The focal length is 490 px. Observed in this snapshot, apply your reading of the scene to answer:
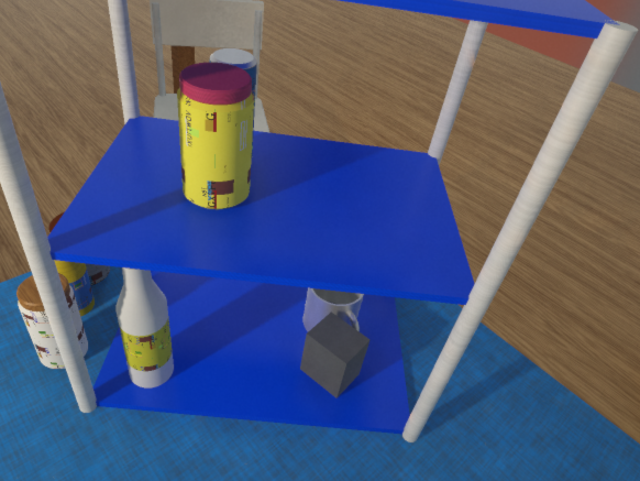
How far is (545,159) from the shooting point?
38.2 centimetres

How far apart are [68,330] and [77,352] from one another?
0.141 feet

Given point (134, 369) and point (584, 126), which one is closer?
point (584, 126)

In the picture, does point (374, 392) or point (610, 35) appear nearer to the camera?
point (610, 35)

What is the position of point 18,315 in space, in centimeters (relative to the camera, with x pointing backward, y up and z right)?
(-74.1, -11.4, -46.1)

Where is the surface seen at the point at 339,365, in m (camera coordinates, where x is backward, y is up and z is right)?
(-0.656, -0.168, 0.026)

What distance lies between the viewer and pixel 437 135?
0.688 metres

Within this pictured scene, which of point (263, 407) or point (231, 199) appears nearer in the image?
point (231, 199)

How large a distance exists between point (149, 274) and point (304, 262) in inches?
7.54

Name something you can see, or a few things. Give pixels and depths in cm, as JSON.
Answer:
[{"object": "block", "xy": [333, 353], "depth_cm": 65.2}, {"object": "bottle", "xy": [144, 329], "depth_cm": 58.9}, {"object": "jar", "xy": [216, 133], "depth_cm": 48.2}]

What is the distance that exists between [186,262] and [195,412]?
273mm

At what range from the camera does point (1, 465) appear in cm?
58.1

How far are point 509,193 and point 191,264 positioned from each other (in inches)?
98.33

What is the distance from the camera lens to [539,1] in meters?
0.344

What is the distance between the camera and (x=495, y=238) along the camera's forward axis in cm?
234.6

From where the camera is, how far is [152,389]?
0.669 meters

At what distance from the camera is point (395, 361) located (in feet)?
2.491

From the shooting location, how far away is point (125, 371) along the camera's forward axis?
68.4 centimetres
